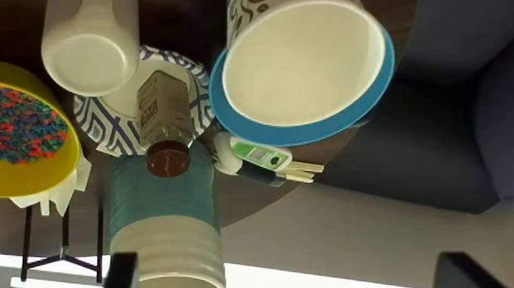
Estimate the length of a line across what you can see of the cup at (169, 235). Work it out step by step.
True size ≈ 11.8 cm
Edge pixels: (110, 242), (219, 230)
Apparent size = sqrt((219 - 110)^2 + (242 - 230)^2) = 110 px
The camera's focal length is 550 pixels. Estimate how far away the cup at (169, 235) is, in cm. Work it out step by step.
Distance from the camera = focal length * true size / apparent size = 550 * 11.8 / 110 = 59.0 cm
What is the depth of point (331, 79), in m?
0.325
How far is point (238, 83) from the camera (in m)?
0.319
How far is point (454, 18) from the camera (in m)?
1.450
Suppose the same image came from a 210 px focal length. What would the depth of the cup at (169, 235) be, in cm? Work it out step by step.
Distance from the camera = focal length * true size / apparent size = 210 * 11.8 / 110 = 22.5 cm
